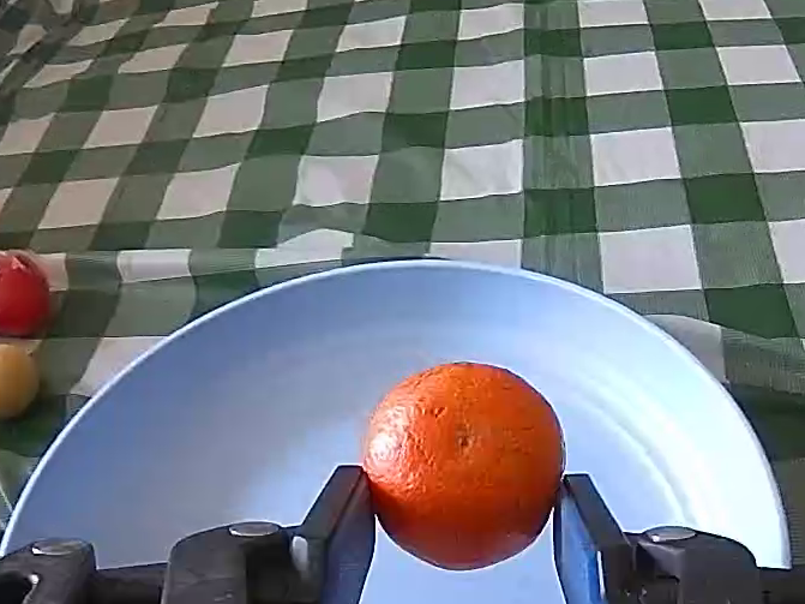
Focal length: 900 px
- In this photo, with respect to the orange @ (463, 448), does the plate @ (236, 416) appear left or right?
= left
- Is the orange @ (463, 448) too wide for a 3 in grip?
= no
- For the plate @ (236, 416) to reach the orange @ (463, 448), which depth direction relative to the camera is needed: farther or closer?
= closer
